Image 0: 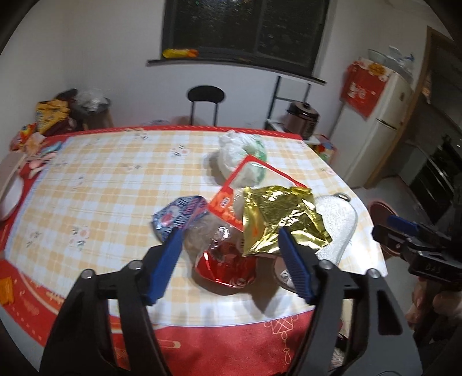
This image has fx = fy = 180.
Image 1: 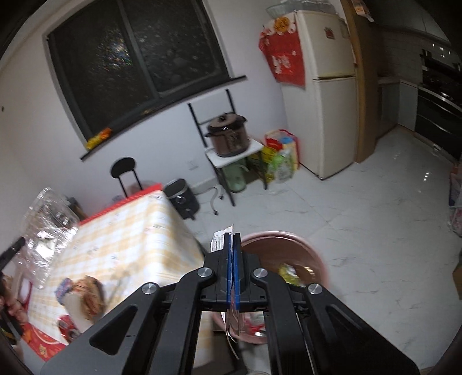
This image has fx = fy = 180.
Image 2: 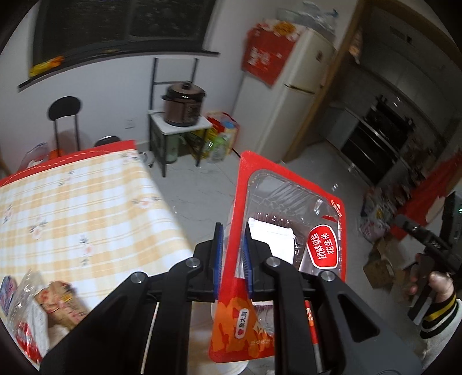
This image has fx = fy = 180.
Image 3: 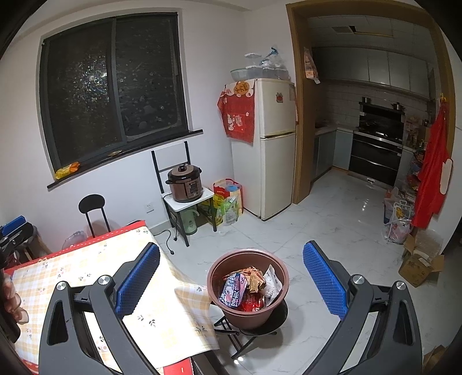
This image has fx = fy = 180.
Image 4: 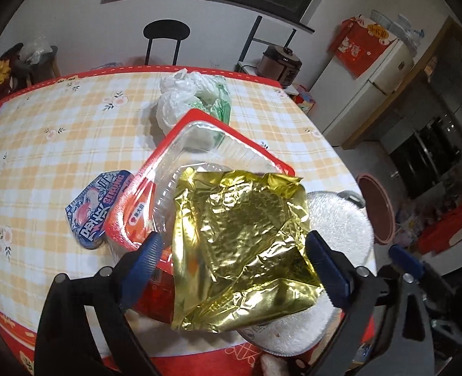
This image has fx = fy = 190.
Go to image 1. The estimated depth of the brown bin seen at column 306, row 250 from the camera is 35.6 centimeters.
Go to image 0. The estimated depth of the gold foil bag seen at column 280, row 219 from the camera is 21.3 centimeters.
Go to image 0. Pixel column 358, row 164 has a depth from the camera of 141.7 centimeters.
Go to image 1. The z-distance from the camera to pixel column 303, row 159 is 154.7 centimeters.
